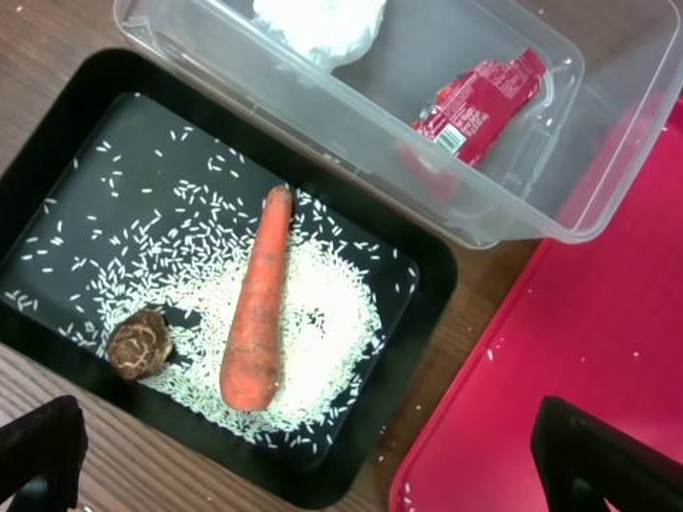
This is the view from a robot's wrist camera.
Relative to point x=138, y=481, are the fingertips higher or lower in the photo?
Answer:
In the photo, the fingertips appear higher than point x=138, y=481.
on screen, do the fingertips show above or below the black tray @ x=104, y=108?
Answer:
In the frame, the fingertips are below the black tray @ x=104, y=108.
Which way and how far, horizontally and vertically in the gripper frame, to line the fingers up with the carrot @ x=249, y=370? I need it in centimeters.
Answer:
It's 3.7cm left and 10.9cm down in the gripper's frame.
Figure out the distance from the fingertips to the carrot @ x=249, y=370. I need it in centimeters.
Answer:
18.6cm, roughly.
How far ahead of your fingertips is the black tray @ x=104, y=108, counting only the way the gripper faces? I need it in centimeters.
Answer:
Around 25.1cm forward.
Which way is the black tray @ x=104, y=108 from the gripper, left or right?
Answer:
From what I can see, left.
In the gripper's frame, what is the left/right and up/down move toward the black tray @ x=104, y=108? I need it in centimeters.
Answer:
Move the gripper 14.0cm left and 2.6cm up.
